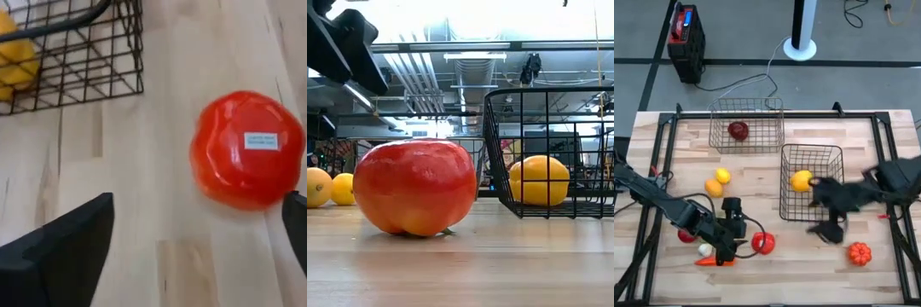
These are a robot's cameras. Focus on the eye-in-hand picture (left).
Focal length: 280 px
Question: Checking: how far is the tomato seen at 248,149 from my camera right now, in mm?
Answer: 165 millimetres

Question: quick check: the tomato seen at 248,149 left or right of the tool tip
Answer: right

